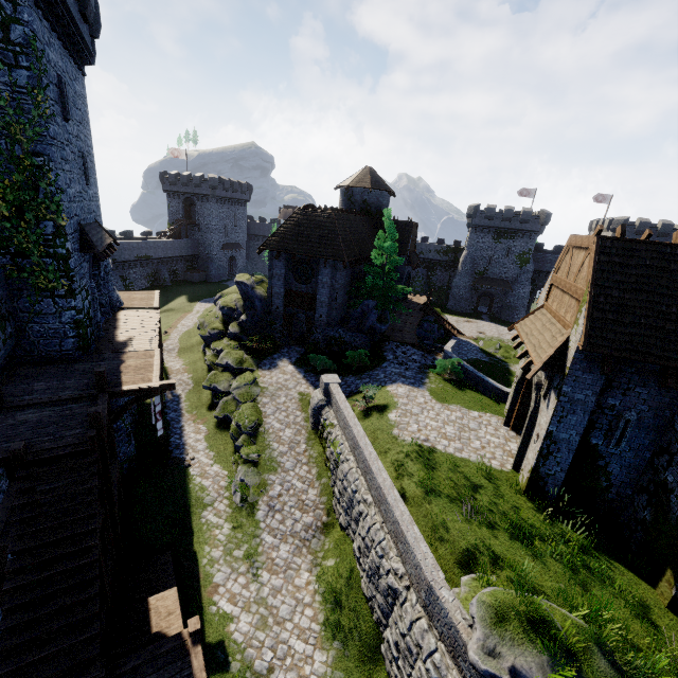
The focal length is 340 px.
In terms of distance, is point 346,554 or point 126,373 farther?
point 126,373

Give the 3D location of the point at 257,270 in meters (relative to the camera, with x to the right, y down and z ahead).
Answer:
(-17.60, -14.84, 73.62)

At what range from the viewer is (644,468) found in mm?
10945

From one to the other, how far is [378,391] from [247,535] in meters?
9.78

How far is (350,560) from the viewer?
42.3 ft

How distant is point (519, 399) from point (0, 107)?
2339 centimetres

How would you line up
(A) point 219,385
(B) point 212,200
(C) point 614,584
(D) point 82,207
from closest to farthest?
(C) point 614,584 → (D) point 82,207 → (A) point 219,385 → (B) point 212,200

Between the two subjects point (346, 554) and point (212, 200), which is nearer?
point (346, 554)

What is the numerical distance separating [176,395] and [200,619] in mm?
15499

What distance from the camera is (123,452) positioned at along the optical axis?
1642 centimetres

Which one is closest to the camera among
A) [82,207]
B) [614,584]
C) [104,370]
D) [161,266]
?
[614,584]

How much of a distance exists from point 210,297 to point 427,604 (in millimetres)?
46965

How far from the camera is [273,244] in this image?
25.9 m

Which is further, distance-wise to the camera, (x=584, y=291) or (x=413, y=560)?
(x=584, y=291)

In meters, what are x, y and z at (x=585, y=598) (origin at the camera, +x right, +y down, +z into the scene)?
(6.57, 6.91, 9.04)

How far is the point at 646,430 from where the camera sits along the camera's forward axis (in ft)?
34.8

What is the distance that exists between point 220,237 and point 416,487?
58545mm

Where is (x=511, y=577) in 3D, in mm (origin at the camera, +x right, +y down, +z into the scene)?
(4705, 6529, 9266)

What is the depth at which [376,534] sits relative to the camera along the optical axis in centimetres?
1173

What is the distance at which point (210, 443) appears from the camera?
1977 cm

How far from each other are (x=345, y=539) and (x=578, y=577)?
25.7 feet

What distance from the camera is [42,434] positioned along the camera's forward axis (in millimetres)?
10555

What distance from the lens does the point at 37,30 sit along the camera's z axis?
11969 mm
